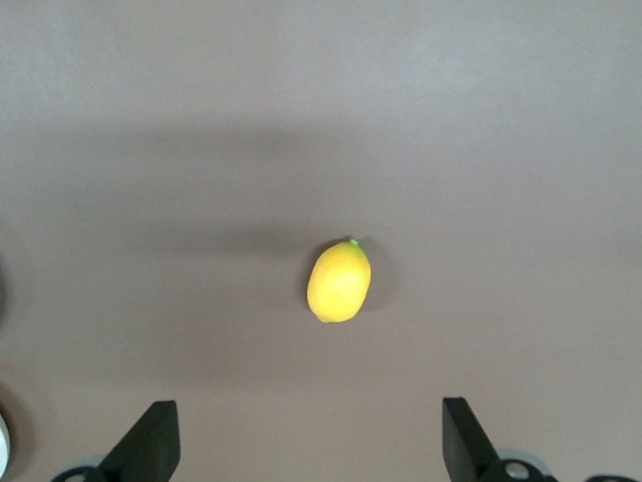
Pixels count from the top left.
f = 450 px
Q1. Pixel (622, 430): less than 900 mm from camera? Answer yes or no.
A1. Yes

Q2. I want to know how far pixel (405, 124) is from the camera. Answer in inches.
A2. 17.5 in

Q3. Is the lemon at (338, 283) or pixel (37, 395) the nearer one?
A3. The lemon at (338, 283)

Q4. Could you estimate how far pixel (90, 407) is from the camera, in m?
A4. 0.578 m

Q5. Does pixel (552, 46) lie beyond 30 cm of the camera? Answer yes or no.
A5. Yes

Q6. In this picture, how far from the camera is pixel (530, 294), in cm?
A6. 49.0 cm

